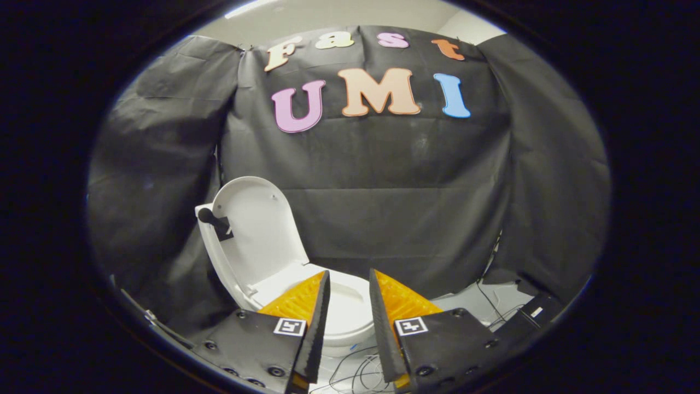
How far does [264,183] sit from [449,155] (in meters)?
0.77

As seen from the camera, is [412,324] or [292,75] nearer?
[412,324]

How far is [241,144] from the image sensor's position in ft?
2.51

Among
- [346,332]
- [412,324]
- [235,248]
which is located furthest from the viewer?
[235,248]

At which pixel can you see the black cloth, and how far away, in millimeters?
(394, 208), 793 millimeters

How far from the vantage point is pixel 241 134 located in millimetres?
755

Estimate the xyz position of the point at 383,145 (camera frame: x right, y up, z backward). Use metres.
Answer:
(0.129, 0.287, -0.724)

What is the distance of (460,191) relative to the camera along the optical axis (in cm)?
73.8

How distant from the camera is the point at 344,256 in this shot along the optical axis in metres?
0.87

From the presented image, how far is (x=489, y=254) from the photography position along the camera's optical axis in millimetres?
778

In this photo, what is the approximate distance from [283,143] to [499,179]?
110.6cm

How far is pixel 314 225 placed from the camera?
855 mm

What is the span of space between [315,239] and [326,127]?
2.017 feet

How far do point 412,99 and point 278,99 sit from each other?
64.7 cm

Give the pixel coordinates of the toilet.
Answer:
(350, 323)

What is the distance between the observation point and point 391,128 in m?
0.70

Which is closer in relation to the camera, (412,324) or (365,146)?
(412,324)

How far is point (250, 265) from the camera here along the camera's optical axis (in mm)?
485

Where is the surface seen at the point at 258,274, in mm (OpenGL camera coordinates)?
(-324, -275, -508)
